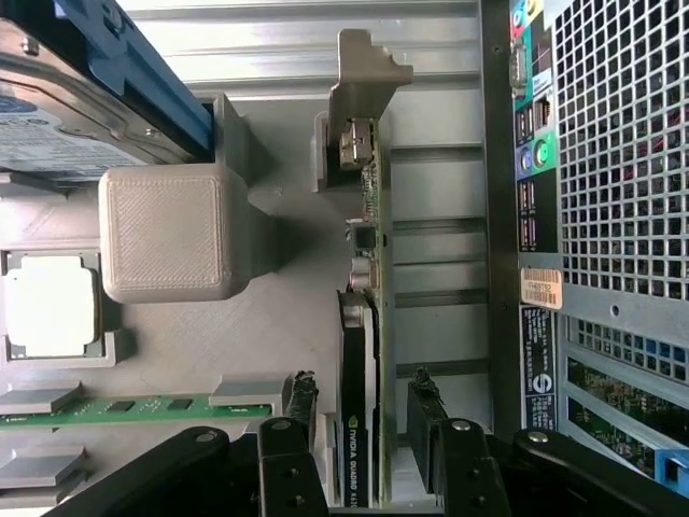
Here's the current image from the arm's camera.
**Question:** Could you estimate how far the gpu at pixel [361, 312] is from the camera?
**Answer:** 6.2 inches

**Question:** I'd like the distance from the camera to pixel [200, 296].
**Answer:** 3.5 inches

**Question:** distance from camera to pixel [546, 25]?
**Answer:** 7.2 inches

